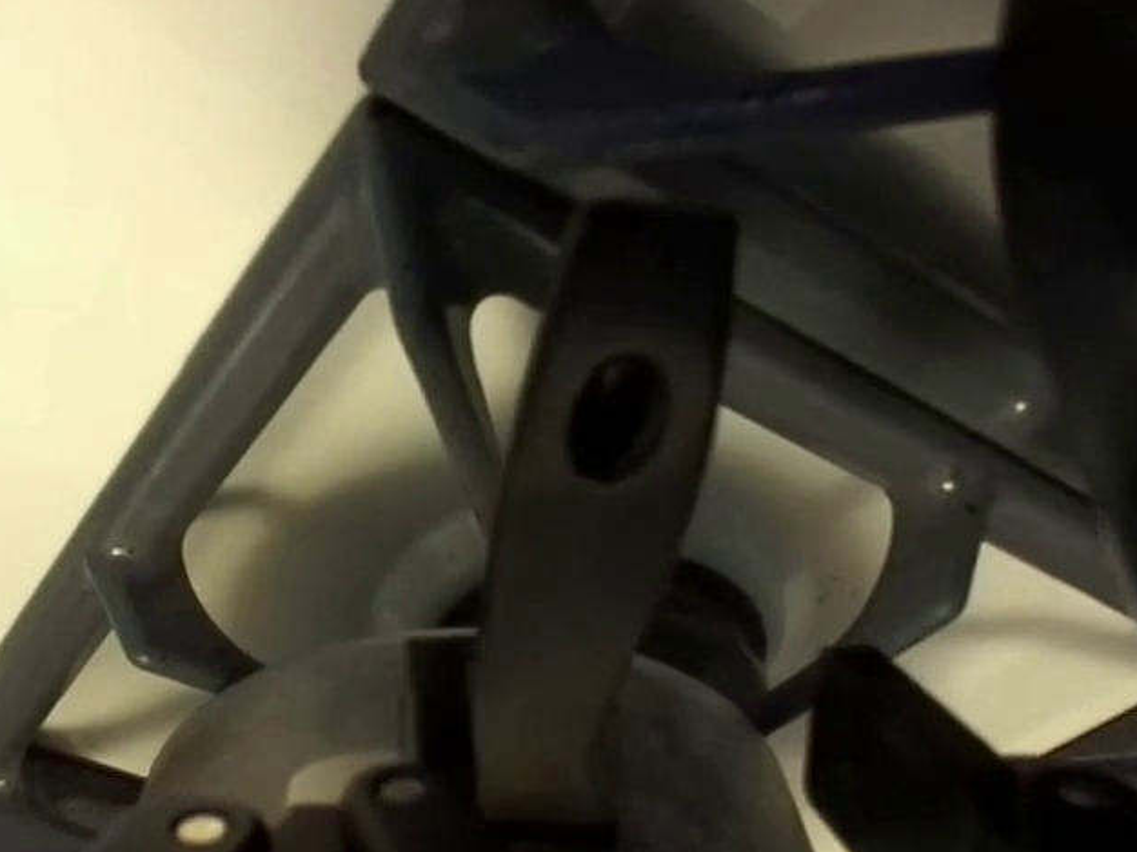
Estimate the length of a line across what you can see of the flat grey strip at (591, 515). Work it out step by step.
Actual span ≈ 2.2 cm
Endpoints: (501, 494), (683, 537)
Apparent span = √((683 − 501)² + (537 − 494)²) = 187 px
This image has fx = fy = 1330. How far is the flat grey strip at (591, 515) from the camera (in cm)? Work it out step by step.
Distance = focal length × actual span ÷ apparent span = 1330 × 2.2 ÷ 187 = 15.6 cm
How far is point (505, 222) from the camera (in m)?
0.200
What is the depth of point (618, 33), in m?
0.184
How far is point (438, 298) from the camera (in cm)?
19.9
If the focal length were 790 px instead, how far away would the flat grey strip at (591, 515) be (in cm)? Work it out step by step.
Distance = focal length × actual span ÷ apparent span = 790 × 2.2 ÷ 187 = 9.3 cm
